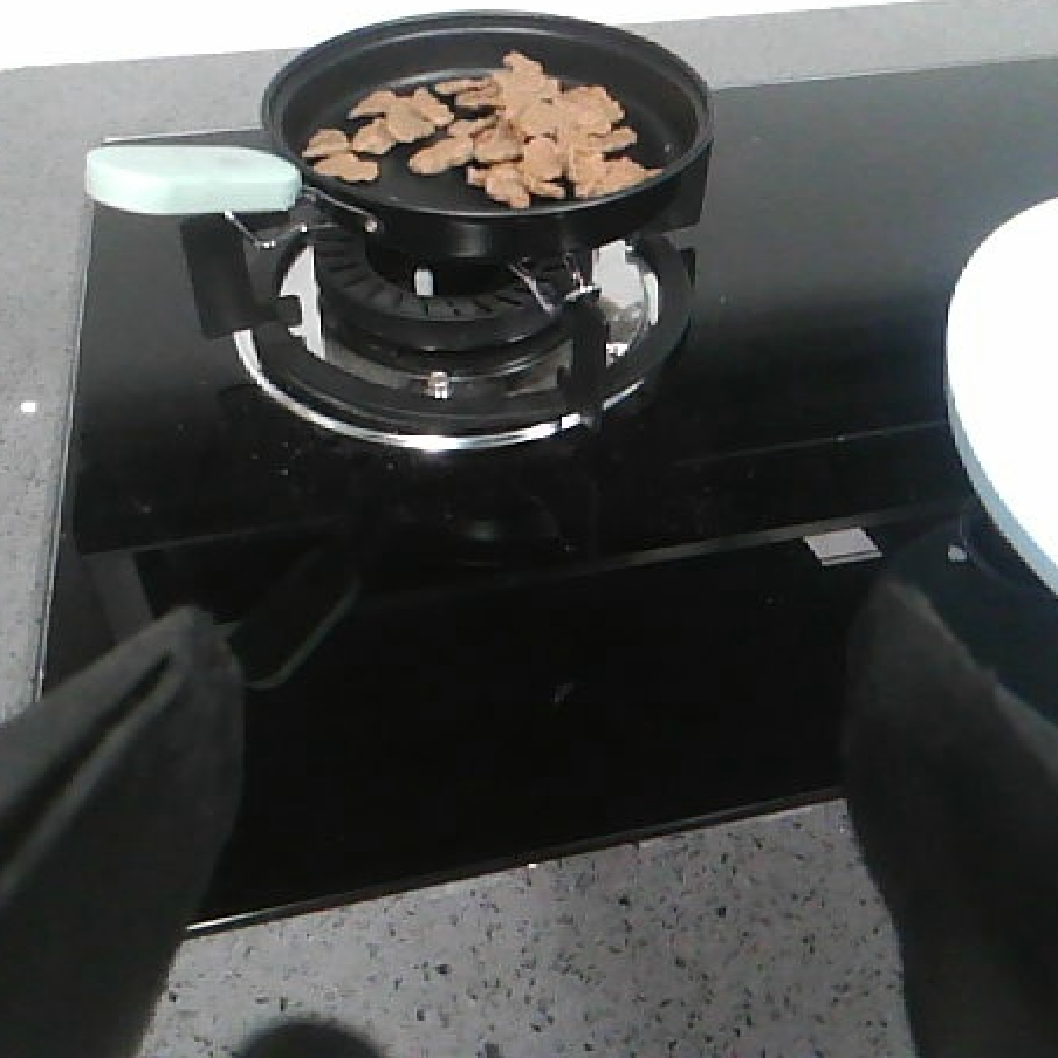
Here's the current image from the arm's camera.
estimated depth of the pale green handle at pixel [134, 179]: 31.5 cm.
approx. length of the pale green handle at pixel [134, 179]: 6.3 cm.
